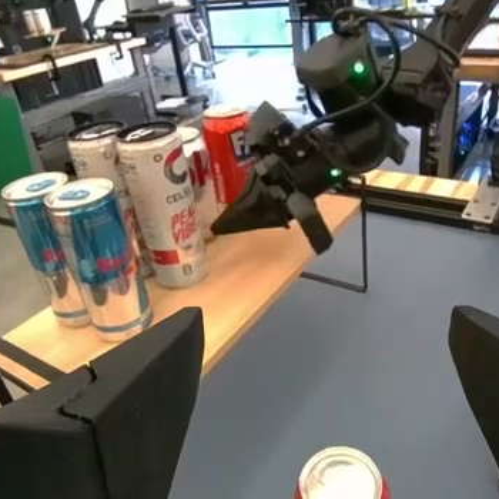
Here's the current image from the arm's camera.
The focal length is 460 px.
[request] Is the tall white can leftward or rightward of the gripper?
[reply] Left.
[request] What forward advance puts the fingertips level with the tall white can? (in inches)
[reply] 11.7 in.
